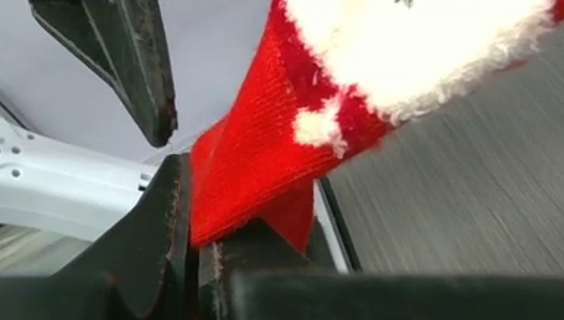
Prompt: What's the range from the camera to pixel x=129, y=34 (cm)?
Response: 14.1

Prompt: Is pixel x=352, y=235 farther from the camera than pixel x=182, y=37?
Response: no

Prompt: Which is closer: pixel x=427, y=254, pixel x=219, y=60?
Response: pixel x=427, y=254

Prompt: Measure pixel x=19, y=195 to pixel x=129, y=34, straight line. (Unit: cm)
Response: 30.1

Prompt: does pixel x=427, y=244 sit closer to the lens than pixel x=19, y=195 does
Response: no

Prompt: What's the distance between pixel x=352, y=235 and pixel x=427, y=244 (cm)?
Response: 7.0

Prompt: Give the 3D distance separating pixel x=427, y=254 and pixel x=182, y=37. (Unit: cm)
Response: 35.8

